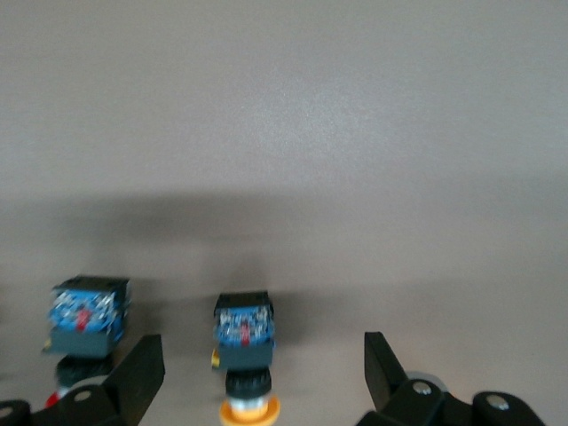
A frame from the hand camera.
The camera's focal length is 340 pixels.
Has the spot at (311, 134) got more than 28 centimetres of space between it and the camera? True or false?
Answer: False
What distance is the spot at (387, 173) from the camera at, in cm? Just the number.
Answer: 22.6
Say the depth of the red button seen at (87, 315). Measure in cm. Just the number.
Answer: 19.7
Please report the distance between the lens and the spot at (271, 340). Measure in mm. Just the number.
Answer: 213
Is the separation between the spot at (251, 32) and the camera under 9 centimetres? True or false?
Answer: False
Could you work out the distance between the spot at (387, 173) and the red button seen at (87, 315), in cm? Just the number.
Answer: 20.3
